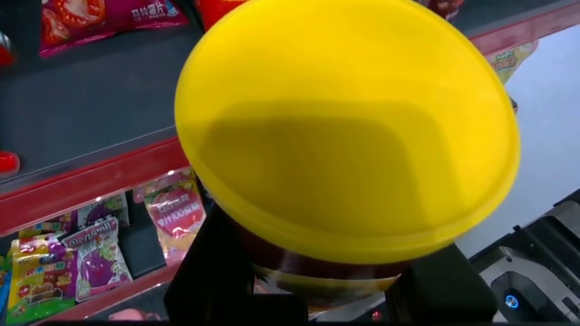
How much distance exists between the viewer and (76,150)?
275 millimetres

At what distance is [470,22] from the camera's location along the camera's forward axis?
0.385 meters

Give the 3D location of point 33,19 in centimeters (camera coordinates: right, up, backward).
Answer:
(-31.7, 18.5, -36.0)

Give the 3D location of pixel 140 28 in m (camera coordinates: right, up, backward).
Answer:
(-0.184, 0.174, -0.360)

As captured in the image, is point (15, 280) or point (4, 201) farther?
point (15, 280)

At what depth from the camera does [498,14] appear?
1.302 ft

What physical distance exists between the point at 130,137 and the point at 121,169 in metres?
0.032

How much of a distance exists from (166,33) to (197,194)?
0.373m

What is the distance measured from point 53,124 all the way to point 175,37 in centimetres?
16.6

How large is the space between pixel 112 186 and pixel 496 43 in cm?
50.6

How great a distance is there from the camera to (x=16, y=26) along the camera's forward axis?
0.353 metres

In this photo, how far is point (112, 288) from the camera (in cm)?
59.2

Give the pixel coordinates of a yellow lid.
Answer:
(344, 127)

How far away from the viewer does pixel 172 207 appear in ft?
2.112

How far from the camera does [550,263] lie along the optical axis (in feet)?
1.340

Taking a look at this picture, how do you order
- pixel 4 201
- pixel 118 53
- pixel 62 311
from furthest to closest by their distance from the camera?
pixel 62 311 → pixel 118 53 → pixel 4 201

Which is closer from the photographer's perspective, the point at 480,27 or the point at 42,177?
the point at 42,177

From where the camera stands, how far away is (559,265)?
0.405 m
